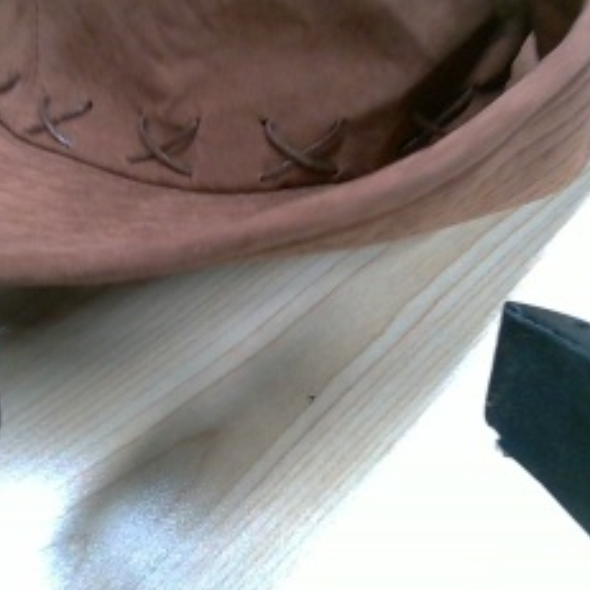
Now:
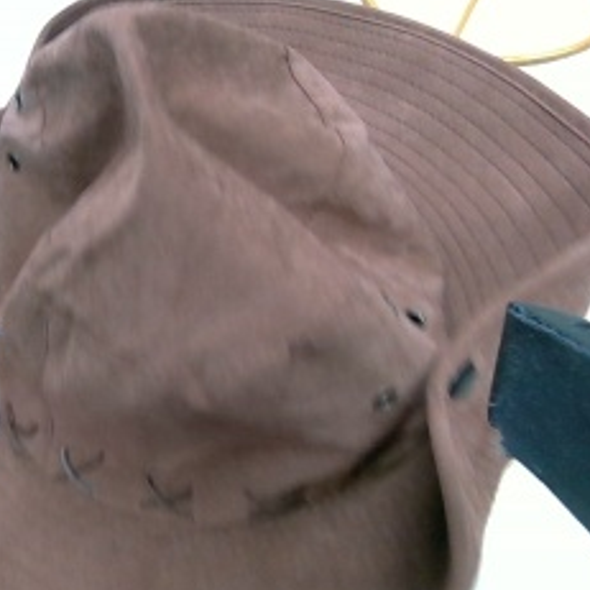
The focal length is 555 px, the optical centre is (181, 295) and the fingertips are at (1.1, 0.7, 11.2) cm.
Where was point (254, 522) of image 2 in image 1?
[260, 179]
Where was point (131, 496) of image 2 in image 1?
[119, 149]
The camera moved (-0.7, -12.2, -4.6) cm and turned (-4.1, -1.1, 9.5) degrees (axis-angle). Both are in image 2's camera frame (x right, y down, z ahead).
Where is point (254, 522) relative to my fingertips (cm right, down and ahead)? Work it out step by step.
Same point in image 1: (260, 179)
Lens distortion: small
Corrected for the turn = (260, 179) rotated by (4.1, 1.1, -9.5) degrees = (248, 124)
Parallax in y = 124 - 522 = -398 px
Pixels from centre = 124 - 295 = -171 px
Depth = (focal length * move down - pixels from centre * move ahead) / parallax = (555 * (-12.2) - (-171) * (-4.6)) / (-398) = (-6771 - 786.6) / (-398) = -7557.6 / (-398) = 19.0 cm
Right of the camera = (x - centre x) * depth / focal length = (254 - 181) * 19.0 / 555 = 2.5 cm
Down from the camera = (y - centre y) * depth / focal length = (522 - 295) * 19.0 / 555 = 7.8 cm
From the fingertips = (right, down, depth) - fingertips = (2.5, 7.8, 19.0) - (1.1, 0.7, 11.2) = (1.4, 7.1, 7.8) cm
Would closing now pinch that exact spot? no
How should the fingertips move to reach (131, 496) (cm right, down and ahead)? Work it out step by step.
Same point in image 1: (119, 149)
Lens distortion: small
Corrected for the turn = (119, 149) rotated by (4.1, 1.1, -9.5) degrees = (102, 118)
Parallax in y = 118 - 496 = -378 px
Pixels from centre = 118 - 295 = -177 px
Depth = (focal length * move down - pixels from centre * move ahead) / parallax = (555 * (-12.2) - (-177) * (-4.6)) / (-378) = (-6771 - 814.2) / (-378) = -7585.2 / (-378) = 20.1 cm
Right of the camera = (x - centre x) * depth / focal length = (131 - 181) * 20.1 / 555 = -1.8 cm
Down from the camera = (y - centre y) * depth / focal length = (496 - 295) * 20.1 / 555 = 7.3 cm
From the fingertips = (right, down, depth) - fingertips = (-1.8, 7.3, 20.1) - (1.1, 0.7, 11.2) = (-2.9, 6.6, 8.9) cm
Would closing now pinch that exact spot? no
